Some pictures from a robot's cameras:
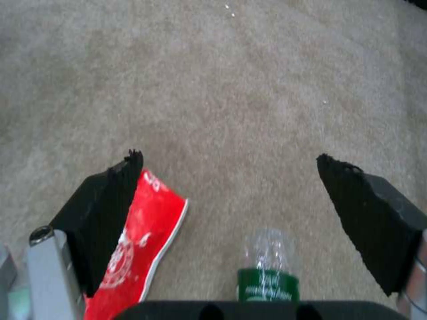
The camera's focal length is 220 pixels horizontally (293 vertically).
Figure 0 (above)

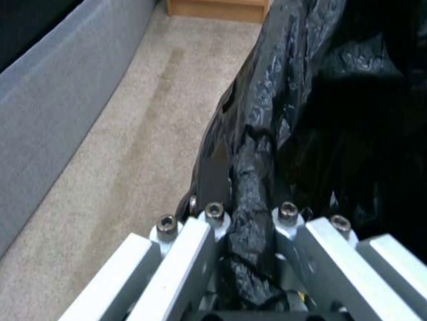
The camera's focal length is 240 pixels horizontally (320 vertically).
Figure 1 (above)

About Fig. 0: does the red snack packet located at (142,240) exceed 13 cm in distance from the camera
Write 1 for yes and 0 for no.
1
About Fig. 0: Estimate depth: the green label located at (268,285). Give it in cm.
Approximately 18.7 cm.
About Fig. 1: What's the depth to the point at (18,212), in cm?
Approximately 44.8 cm.
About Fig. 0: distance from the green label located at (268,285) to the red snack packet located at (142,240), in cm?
Approximately 12.4 cm.
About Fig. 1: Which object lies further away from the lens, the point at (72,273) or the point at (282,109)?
The point at (72,273).
